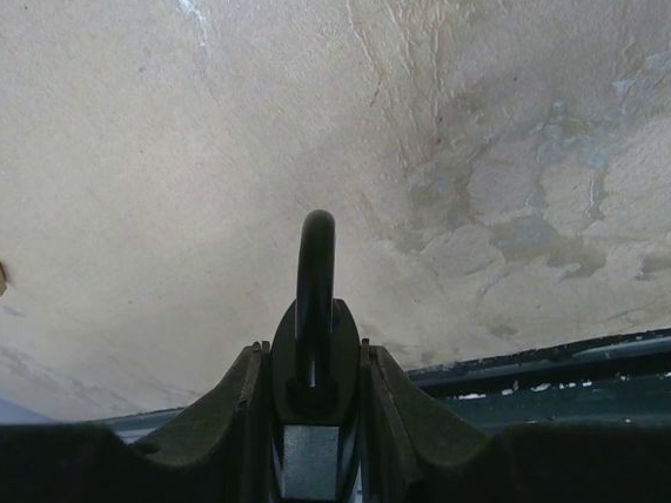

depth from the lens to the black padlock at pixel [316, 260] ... 4.6 in
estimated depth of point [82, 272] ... 12.0 in
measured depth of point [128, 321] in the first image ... 13.8 in
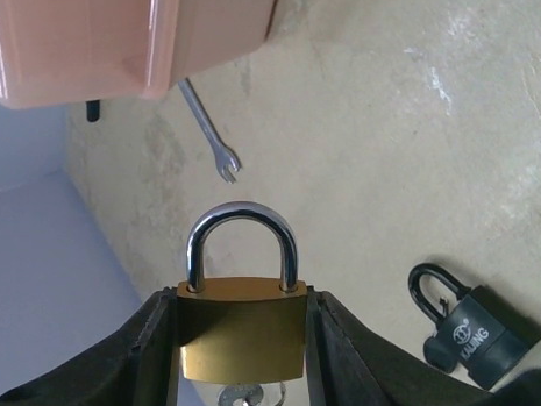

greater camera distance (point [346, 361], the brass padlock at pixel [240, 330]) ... the brass padlock at pixel [240, 330]
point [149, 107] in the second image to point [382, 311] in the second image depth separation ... 7.3 in
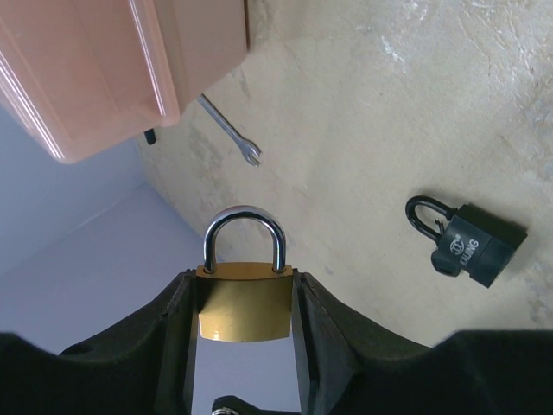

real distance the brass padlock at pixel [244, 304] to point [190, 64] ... 9.4 in
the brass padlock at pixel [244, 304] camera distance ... 5.5 in
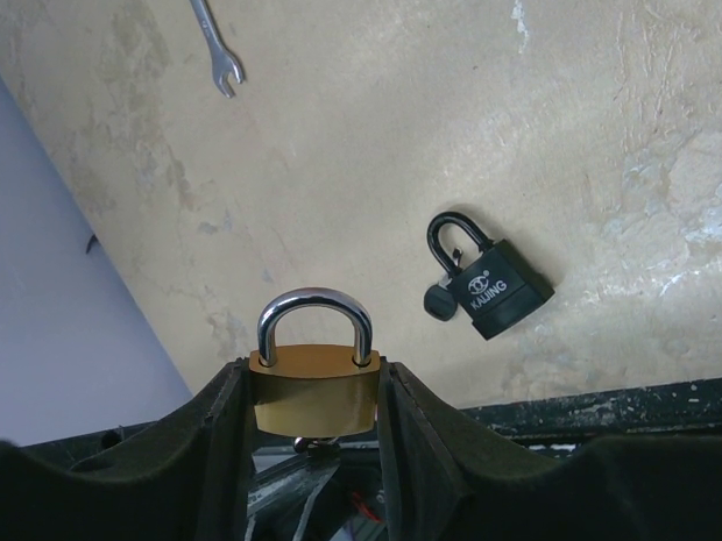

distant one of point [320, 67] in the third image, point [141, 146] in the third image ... point [141, 146] in the third image
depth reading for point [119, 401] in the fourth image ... 28.6 in
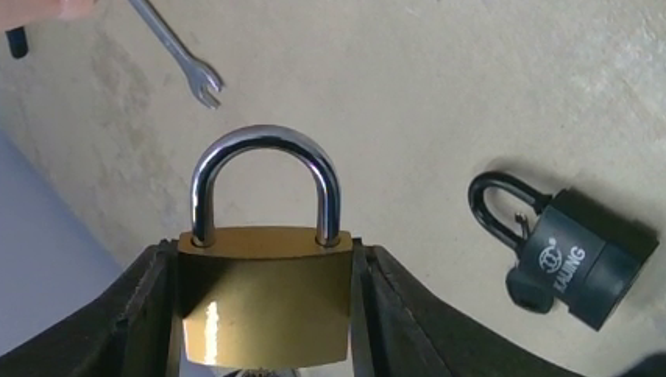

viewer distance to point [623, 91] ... 11.4 in
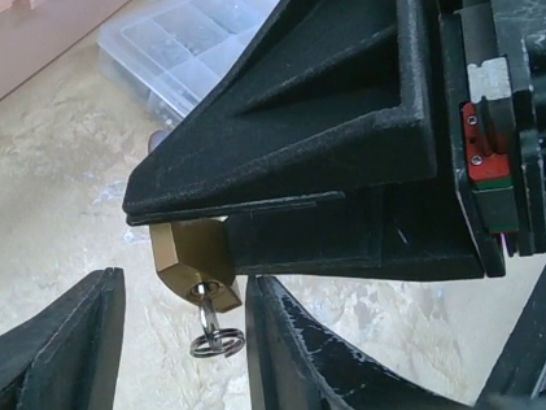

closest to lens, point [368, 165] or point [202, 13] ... point [368, 165]
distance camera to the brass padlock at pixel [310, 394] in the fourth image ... 5.5 in
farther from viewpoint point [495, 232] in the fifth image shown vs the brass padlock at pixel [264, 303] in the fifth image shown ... point [495, 232] in the fifth image shown
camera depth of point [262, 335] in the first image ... 12.7 in
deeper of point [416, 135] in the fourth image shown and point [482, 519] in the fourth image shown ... point [416, 135] in the fourth image shown
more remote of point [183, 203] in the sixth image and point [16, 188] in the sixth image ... point [16, 188] in the sixth image
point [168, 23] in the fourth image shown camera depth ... 17.7 in
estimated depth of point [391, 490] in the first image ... 3.0 in
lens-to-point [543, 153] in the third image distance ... 9.6 in
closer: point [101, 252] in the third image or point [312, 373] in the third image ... point [312, 373] in the third image
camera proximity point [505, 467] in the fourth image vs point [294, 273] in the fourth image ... point [505, 467] in the fourth image
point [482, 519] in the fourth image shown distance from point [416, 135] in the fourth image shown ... 12.6 in
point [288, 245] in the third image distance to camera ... 23.0 in
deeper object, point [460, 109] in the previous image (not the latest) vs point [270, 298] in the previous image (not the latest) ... point [460, 109] in the previous image (not the latest)
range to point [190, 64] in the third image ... 12.2 in
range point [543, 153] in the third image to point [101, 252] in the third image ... 34.8 in
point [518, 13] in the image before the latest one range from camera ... 11.8 in
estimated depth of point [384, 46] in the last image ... 4.6 in
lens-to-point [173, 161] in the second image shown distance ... 23.8 in
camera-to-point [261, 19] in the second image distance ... 15.1 in
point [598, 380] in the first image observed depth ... 10.8 in
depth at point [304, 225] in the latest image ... 6.6 in
